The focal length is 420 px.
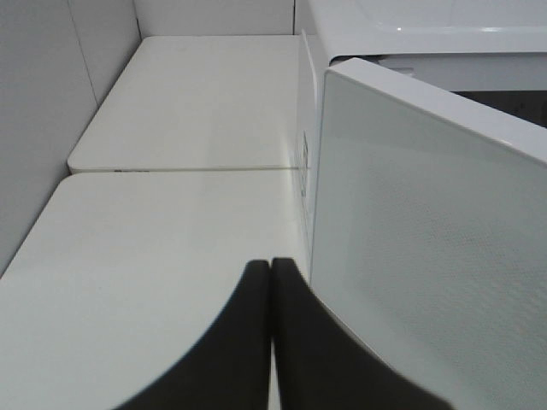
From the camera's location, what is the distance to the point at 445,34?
311 mm

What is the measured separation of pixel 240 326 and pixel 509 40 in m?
0.31

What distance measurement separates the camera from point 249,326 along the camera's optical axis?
83mm

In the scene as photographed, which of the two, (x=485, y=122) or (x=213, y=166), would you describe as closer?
(x=485, y=122)

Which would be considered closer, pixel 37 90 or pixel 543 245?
pixel 543 245

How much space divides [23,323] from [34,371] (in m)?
0.06

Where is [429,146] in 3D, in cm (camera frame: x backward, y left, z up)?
(-24.5, -9.1, 2.3)

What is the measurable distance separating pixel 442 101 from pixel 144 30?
0.99 m

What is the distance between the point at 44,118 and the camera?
1.974 ft

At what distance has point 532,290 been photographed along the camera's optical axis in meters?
0.23

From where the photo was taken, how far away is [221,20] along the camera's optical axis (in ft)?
3.51

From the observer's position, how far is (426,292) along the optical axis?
11.63 inches

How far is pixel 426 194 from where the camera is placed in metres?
0.26

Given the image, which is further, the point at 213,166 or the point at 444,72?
the point at 213,166

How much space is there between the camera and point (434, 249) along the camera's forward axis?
27.4 cm

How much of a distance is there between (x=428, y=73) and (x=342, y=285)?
0.629 feet

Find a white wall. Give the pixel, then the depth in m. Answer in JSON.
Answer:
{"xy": [51, 128], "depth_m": 0.622}

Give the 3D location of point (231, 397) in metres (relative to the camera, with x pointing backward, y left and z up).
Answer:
(-0.060, 0.006, -0.030)

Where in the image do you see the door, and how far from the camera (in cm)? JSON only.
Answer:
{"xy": [427, 256], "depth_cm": 28.1}
